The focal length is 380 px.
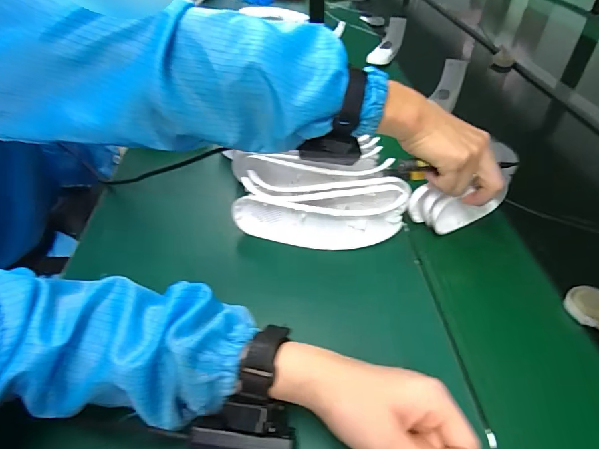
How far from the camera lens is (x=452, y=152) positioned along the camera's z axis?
14.84 inches

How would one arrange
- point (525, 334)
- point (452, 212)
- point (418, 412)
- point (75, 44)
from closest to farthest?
1. point (418, 412)
2. point (75, 44)
3. point (525, 334)
4. point (452, 212)

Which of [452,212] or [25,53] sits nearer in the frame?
[25,53]

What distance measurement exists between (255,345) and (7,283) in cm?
17.6

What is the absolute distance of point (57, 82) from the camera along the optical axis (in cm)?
33.9

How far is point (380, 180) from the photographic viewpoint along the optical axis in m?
0.443

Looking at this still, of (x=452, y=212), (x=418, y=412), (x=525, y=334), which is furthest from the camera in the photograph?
(x=452, y=212)

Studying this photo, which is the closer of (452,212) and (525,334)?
(525,334)

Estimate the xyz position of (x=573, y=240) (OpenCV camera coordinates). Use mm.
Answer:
(588, 35, 778)

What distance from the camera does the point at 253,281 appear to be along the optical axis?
465 mm

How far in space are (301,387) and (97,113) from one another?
11.50 inches

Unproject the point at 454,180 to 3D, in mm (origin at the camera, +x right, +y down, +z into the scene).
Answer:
(164, -47, 388)

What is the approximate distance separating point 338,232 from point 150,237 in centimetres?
29.6

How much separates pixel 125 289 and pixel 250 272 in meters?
0.183

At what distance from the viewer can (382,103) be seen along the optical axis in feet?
1.194

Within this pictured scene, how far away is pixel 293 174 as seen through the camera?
1.592 ft

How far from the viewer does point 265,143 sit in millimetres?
388

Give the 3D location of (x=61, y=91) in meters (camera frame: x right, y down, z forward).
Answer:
(-0.207, -0.117, 0.342)

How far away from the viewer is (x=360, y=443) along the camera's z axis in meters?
0.232

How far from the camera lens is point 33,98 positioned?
1.141ft

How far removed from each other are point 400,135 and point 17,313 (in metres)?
0.359

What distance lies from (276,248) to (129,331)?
0.205 meters

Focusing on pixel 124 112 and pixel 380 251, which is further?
pixel 380 251
